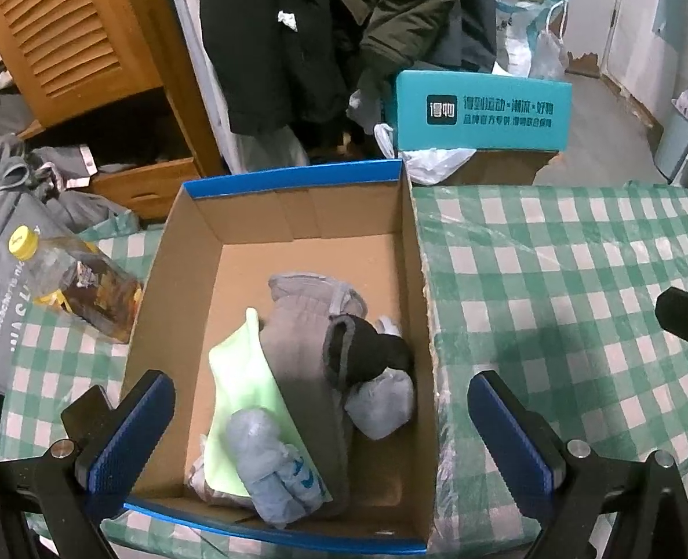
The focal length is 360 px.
sensor-to-point at (92, 197) distance - 77.6 centimetres
more distant of the point at (226, 382) / the point at (196, 223) - the point at (196, 223)
distance from the point at (166, 463) to the point at (226, 382) - 10.5 centimetres
